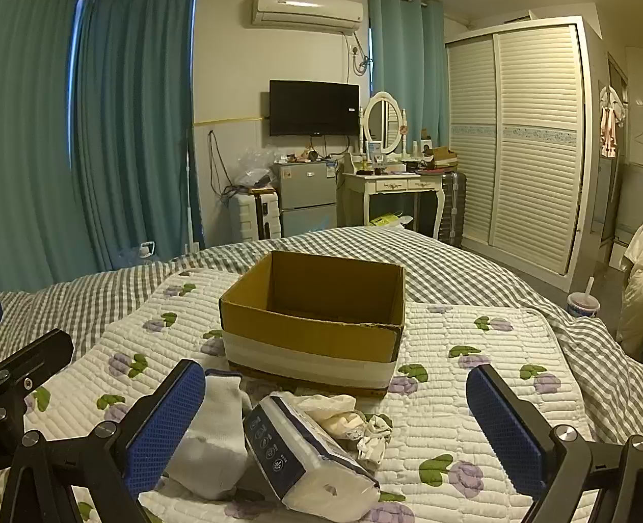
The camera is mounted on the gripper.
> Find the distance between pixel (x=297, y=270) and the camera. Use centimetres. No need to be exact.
Somewhere near 51 cm.
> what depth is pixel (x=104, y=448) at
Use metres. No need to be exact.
That's 0.05 m.
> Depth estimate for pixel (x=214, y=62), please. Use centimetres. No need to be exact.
About 185 cm.
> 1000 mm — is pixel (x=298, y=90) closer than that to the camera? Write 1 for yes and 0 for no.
0
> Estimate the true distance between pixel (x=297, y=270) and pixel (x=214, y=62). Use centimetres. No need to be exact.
Straight line: 211 cm.
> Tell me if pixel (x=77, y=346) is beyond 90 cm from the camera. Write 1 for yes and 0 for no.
0
